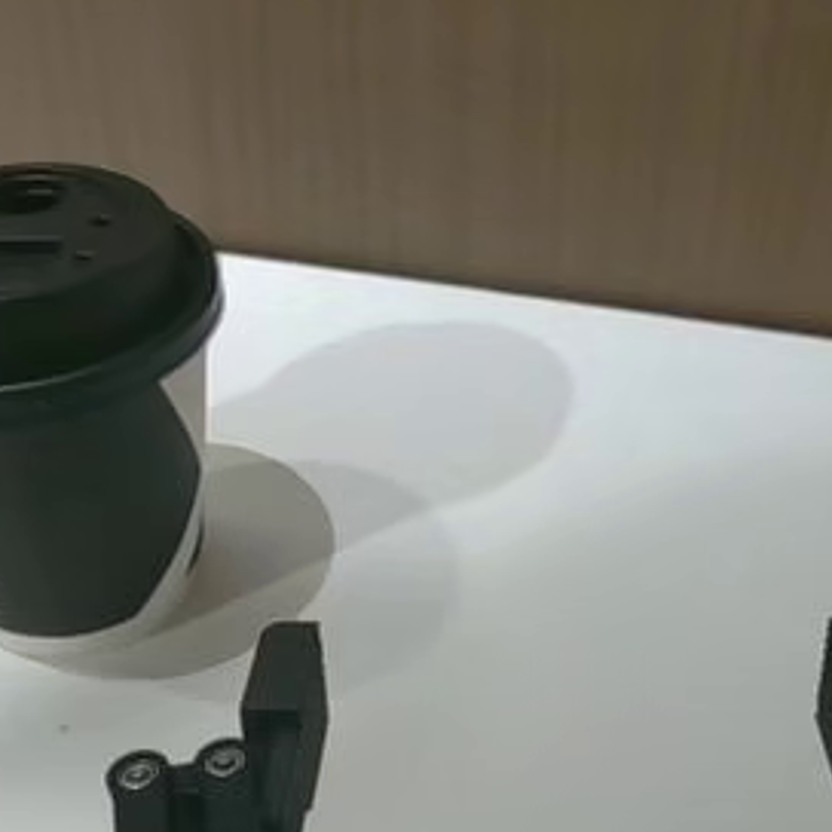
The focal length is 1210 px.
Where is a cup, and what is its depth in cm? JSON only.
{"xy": [13, 322], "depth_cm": 25.1}
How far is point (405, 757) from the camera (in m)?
0.299
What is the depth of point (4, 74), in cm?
46.1
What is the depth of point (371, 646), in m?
0.325
